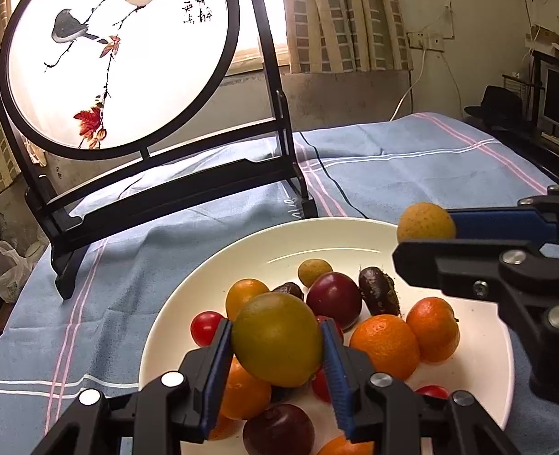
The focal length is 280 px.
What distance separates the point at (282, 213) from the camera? around 13.6 in
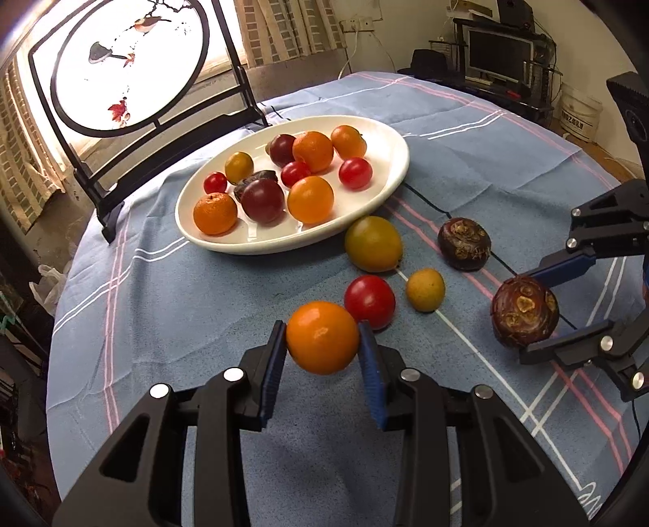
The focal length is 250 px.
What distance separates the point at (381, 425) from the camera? around 2.6 in
